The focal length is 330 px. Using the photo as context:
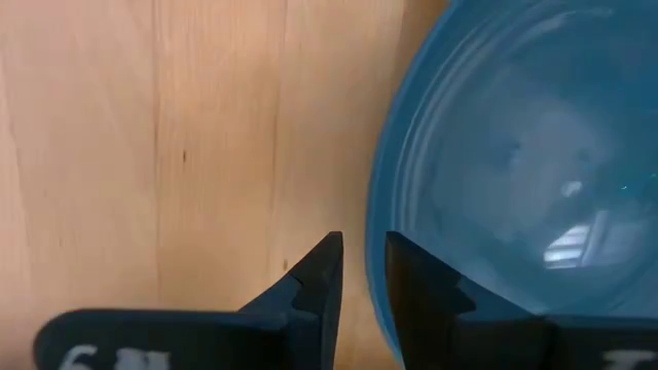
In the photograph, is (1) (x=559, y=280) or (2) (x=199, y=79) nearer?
(2) (x=199, y=79)

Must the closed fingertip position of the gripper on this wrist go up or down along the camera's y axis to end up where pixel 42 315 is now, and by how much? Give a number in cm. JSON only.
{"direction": "down", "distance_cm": 3.4}

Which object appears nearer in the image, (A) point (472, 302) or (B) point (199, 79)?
(A) point (472, 302)

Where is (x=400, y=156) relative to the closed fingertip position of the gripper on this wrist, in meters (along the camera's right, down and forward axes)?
(0.020, -0.033, 0.036)

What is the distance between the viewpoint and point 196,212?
5.52 inches

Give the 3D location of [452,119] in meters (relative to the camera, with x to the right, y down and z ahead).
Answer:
(0.052, -0.030, 0.144)

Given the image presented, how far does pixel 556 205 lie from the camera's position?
6.40 inches

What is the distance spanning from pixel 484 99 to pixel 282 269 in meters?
0.119

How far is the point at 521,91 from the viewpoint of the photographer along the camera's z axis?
14.4 centimetres

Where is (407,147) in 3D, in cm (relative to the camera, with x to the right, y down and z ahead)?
(3.3, -1.8, 14.4)

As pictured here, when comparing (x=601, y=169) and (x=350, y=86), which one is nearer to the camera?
(x=350, y=86)

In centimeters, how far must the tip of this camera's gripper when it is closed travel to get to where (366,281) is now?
6.8

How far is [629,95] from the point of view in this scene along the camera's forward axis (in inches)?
5.98

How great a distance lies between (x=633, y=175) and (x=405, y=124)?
0.403ft

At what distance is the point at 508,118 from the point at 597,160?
0.054 meters

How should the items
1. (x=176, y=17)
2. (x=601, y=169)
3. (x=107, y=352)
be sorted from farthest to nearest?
1. (x=601, y=169)
2. (x=176, y=17)
3. (x=107, y=352)

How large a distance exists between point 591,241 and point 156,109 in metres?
0.214

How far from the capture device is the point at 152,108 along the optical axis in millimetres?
125

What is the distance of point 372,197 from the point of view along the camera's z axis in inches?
5.98

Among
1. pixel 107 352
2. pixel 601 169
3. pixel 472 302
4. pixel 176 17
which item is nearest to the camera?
pixel 107 352

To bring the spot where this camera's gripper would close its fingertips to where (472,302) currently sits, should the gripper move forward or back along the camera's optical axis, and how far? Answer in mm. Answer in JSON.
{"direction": "back", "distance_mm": 48}

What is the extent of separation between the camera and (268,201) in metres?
0.146

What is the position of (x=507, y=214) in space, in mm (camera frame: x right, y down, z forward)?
(85, 12, 160)

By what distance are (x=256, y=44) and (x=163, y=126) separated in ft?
0.157

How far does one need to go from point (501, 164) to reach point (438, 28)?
67 mm

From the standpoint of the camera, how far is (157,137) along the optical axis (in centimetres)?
12.9

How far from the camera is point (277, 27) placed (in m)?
0.127
